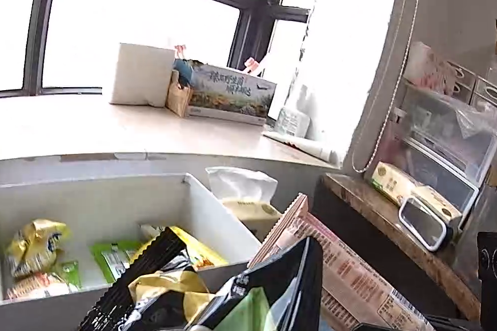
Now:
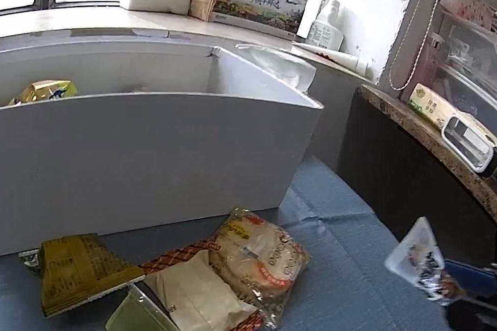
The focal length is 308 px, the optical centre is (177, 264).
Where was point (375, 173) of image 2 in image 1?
hidden
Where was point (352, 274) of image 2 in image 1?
out of view
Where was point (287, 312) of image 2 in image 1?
out of view
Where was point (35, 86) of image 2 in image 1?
[36, 225]
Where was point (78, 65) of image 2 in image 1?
[69, 201]
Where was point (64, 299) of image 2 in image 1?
out of view
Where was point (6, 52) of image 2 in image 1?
[7, 188]
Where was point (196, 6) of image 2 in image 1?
[173, 99]
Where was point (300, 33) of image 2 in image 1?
[271, 115]
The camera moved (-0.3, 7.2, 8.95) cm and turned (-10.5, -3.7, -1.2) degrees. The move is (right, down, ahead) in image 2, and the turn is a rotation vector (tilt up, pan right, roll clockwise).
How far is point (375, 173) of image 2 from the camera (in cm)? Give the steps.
In image 1: hidden, so can't triangulate
Depth ≈ 83.5 cm
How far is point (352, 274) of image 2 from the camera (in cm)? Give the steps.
In image 1: out of view, so can't triangulate
Depth ≈ 27.1 cm
